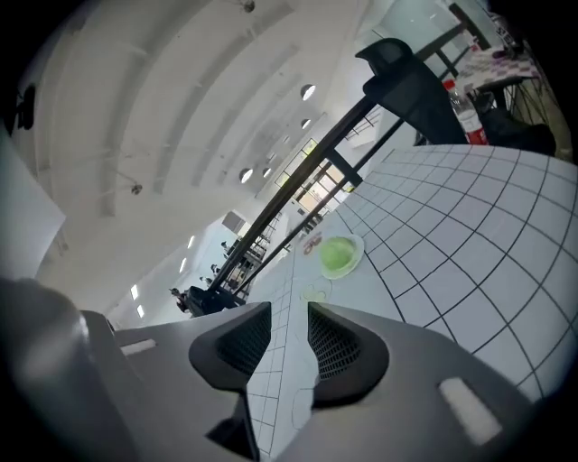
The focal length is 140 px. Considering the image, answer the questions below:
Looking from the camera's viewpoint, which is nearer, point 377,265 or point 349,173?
point 377,265

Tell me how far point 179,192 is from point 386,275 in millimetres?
4843

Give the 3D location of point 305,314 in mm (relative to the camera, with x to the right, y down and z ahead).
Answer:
(46, 224, 348)

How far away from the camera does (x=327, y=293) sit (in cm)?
33.8

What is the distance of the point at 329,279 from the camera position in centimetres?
37.1

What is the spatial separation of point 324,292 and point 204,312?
1.079 m

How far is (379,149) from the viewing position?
62.3 centimetres

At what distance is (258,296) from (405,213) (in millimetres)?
762

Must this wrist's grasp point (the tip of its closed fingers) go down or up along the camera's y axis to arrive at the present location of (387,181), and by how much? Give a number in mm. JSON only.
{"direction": "up", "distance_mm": 241}

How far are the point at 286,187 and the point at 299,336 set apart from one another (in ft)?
2.173

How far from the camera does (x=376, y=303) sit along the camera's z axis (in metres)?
0.213

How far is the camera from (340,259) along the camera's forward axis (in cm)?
36.1

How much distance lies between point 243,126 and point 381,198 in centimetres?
496.2

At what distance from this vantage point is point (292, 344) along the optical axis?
0.993ft

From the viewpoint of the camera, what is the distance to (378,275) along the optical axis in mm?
247

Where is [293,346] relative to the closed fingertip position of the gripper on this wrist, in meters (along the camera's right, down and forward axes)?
(0.019, 0.236, 0.184)

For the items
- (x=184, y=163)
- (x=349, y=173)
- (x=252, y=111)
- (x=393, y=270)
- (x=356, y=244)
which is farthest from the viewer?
(x=252, y=111)

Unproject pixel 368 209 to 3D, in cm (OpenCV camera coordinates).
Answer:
(26.8, -8.2, 41.8)

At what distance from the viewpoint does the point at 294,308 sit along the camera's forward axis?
40.5cm

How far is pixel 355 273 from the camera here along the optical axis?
30.4 centimetres

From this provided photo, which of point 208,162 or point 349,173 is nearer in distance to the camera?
point 349,173

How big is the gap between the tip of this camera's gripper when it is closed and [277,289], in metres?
0.531

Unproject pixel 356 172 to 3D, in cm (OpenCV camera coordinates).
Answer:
(36.2, -33.3, 65.9)

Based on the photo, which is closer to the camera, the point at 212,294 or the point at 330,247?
the point at 330,247

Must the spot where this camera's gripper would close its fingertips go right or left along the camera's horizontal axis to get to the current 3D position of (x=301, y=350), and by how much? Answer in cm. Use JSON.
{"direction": "right", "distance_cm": 3.5}

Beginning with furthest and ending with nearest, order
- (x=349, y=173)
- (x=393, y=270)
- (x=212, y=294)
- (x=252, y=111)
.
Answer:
(x=252, y=111), (x=212, y=294), (x=349, y=173), (x=393, y=270)

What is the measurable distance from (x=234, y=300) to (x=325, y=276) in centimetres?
107.9
